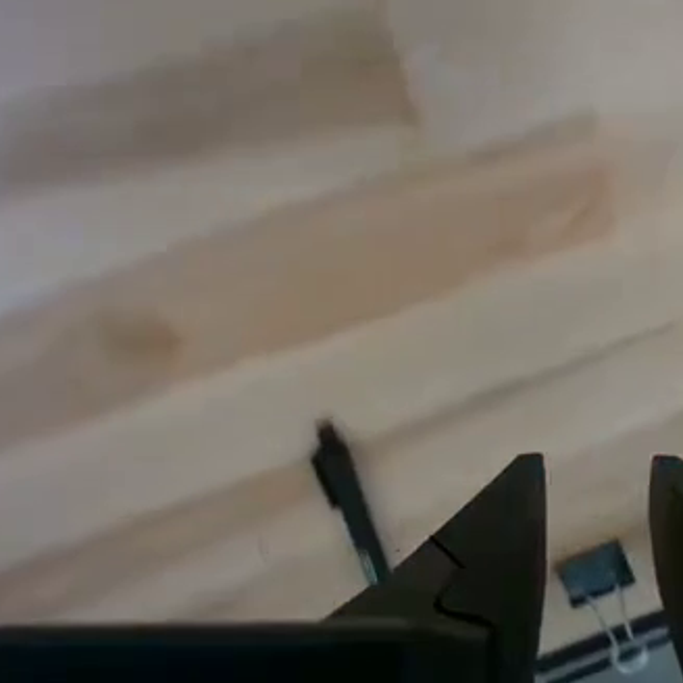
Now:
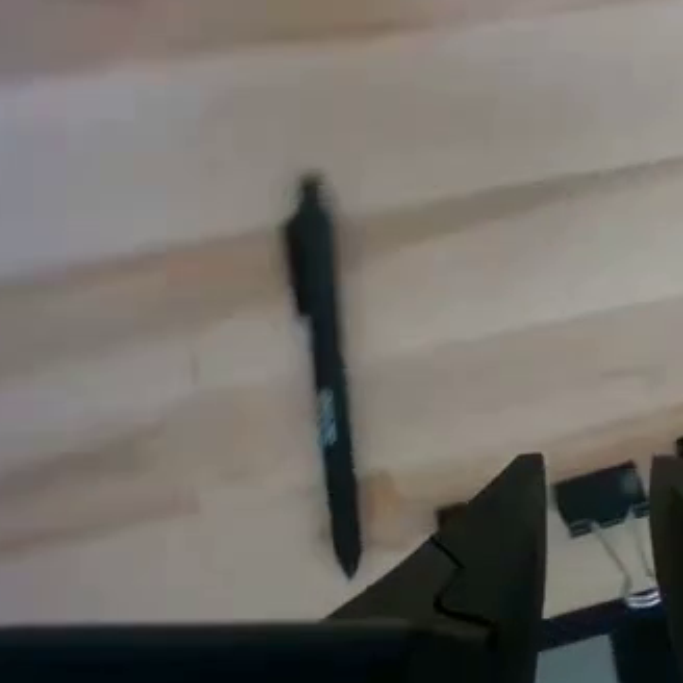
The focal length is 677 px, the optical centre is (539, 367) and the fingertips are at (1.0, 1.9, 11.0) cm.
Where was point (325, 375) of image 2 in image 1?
[360, 541]
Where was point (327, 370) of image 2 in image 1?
[361, 538]
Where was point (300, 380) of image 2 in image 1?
[344, 544]
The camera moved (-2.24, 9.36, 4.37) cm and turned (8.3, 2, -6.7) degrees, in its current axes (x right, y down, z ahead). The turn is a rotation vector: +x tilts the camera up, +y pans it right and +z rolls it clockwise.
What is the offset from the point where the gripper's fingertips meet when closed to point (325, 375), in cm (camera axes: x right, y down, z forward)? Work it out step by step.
Same point in image 1: (360, 541)
Lens distortion: small
Corrected for the turn = (360, 541) rotated by (-8.3, -2, 6.7) degrees = (299, 627)
Parallax in y = 627 - 375 = 252 px
Pixels from centre = 627 - 367 = 260 px
Depth = (focal length * move down - pixels from centre * move ahead) / parallax = (677 * 9.36 - 260 * 4.37) / 252 = (6336.72 - 1136.2) / 252 = 5200.52 / 252 = 20.6 cm
Right of the camera = (x - centre x) * depth / focal length = (325 - 539) * 20.6 / 677 = -6.5 cm
Down from the camera = (y - centre y) * depth / focal length = (375 - 367) * 20.6 / 677 = 0.2 cm
Offset = (right, down, depth) - fingertips = (-6.5, 0.2, 20.6) - (1.0, 1.9, 11.0) = (-7.5, -1.7, 9.6) cm
Between the fingers? no
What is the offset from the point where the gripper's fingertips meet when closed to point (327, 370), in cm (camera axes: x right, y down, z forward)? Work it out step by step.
Same point in image 1: (361, 538)
Lens distortion: small
Corrected for the turn = (361, 538) rotated by (-8.3, -2, 6.7) degrees = (301, 624)
Parallax in y = 624 - 370 = 254 px
Pixels from centre = 624 - 367 = 257 px
Depth = (focal length * move down - pixels from centre * move ahead) / parallax = (677 * 9.36 - 257 * 4.37) / 254 = (6336.72 - 1123.09) / 254 = 5213.63 / 254 = 20.5 cm
Right of the camera = (x - centre x) * depth / focal length = (327 - 539) * 20.5 / 677 = -6.4 cm
Down from the camera = (y - centre y) * depth / focal length = (370 - 367) * 20.5 / 677 = 0.1 cm
Offset = (right, down, depth) - fingertips = (-6.4, 0.1, 20.5) - (1.0, 1.9, 11.0) = (-7.4, -1.8, 9.5) cm
Between the fingers? no
